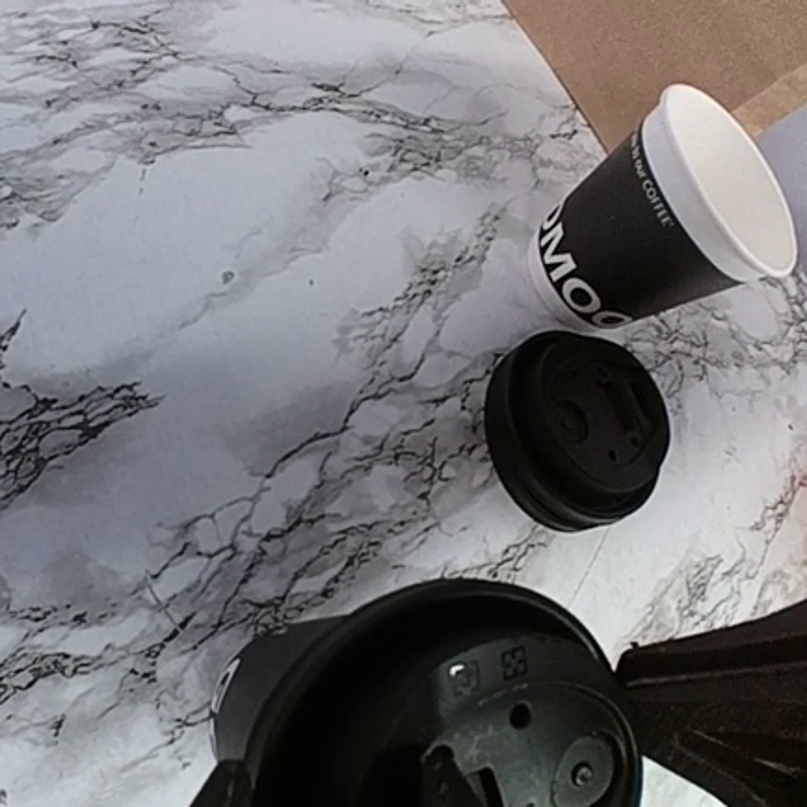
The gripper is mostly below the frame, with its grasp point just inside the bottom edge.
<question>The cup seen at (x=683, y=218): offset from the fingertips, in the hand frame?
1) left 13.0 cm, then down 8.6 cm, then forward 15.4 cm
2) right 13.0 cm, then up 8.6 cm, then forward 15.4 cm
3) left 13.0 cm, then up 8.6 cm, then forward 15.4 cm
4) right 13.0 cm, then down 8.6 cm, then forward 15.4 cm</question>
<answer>2</answer>
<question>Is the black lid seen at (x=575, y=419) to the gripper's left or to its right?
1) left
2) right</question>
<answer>2</answer>
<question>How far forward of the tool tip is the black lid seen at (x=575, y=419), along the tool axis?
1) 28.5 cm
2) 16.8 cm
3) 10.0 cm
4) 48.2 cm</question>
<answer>2</answer>
